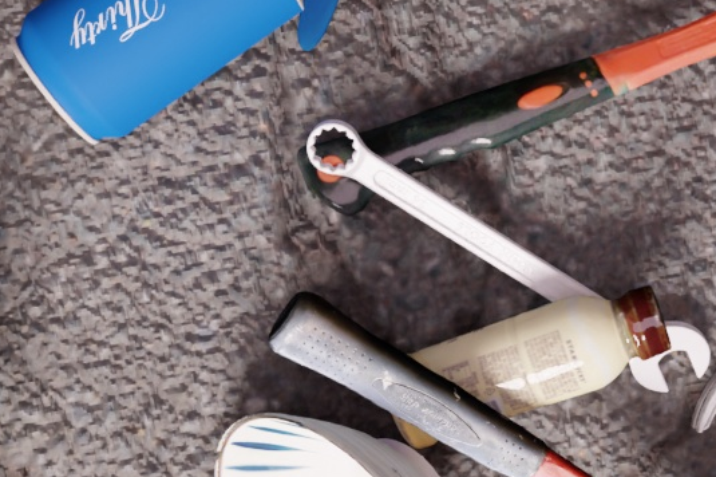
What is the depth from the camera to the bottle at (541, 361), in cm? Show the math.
Edges: (423, 364), (652, 289)
Actual span parallel to the image plane: about 13.9 cm
Span in pixels = sqrt((652 - 423)^2 + (364 - 289)^2) = 241 px
Focal length: about 1230 px
Depth = focal length * actual span / span in pixels = 1230 * 13.9 / 241 = 70.9 cm
